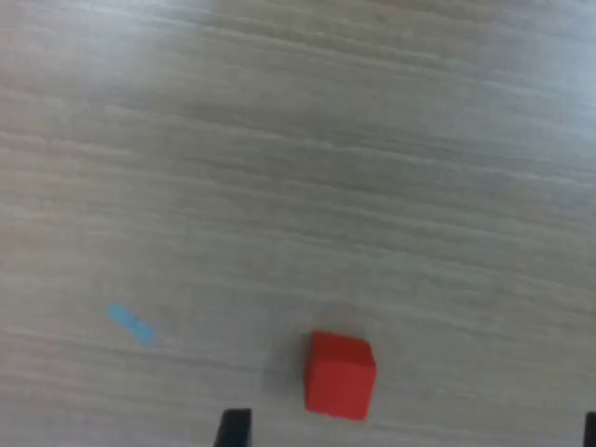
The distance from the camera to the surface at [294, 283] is 25.3 cm.
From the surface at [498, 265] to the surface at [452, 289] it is 2.3 cm.
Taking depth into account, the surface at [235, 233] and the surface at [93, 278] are 6.5 cm apart.
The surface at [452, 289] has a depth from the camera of 25.7 cm.
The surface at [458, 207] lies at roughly 24.9 cm from the camera.
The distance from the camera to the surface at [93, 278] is 24.9 cm.
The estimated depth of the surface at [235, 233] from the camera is 24.7 cm.
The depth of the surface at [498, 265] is 25.5 cm.
